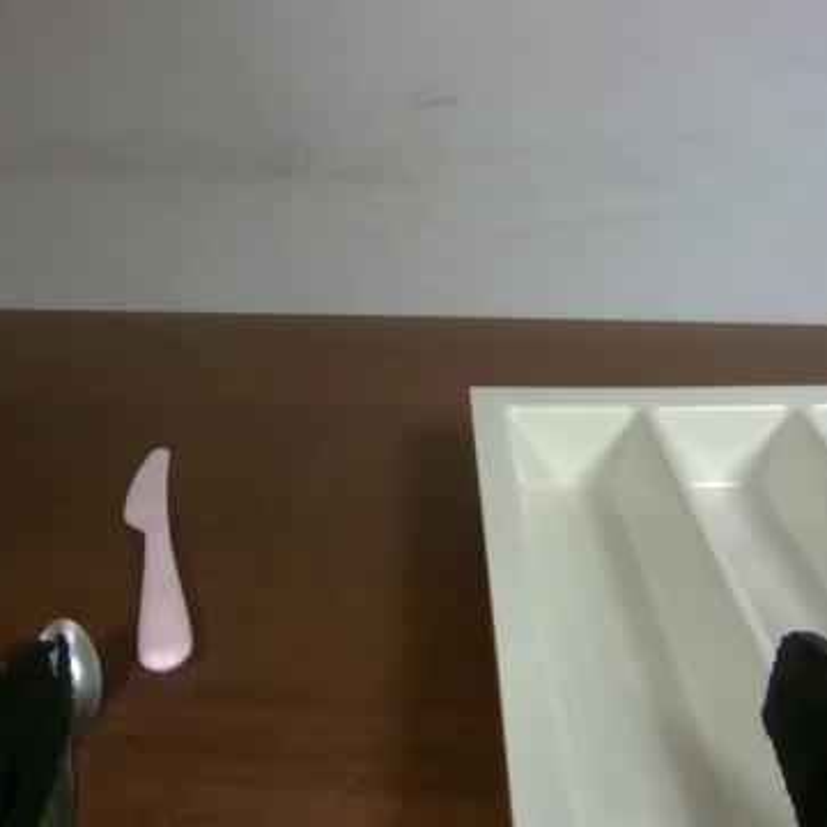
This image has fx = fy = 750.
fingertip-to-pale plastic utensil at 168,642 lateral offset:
4.1 inches left
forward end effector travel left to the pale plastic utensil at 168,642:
6.5 inches
